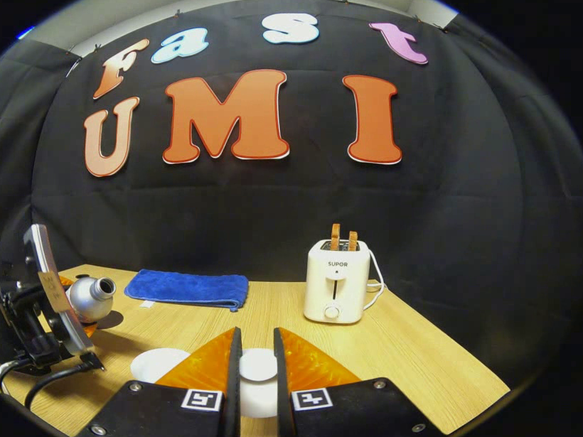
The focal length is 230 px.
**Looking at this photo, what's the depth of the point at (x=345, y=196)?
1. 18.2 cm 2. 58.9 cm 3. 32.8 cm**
2

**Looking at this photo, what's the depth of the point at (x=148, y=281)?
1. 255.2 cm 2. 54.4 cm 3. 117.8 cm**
2

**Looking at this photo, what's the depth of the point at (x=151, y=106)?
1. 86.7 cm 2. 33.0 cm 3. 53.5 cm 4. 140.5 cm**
3

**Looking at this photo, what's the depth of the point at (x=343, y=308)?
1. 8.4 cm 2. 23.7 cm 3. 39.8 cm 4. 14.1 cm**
3

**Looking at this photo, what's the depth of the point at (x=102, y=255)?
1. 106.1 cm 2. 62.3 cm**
2

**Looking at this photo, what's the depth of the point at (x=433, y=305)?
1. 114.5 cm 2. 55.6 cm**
2

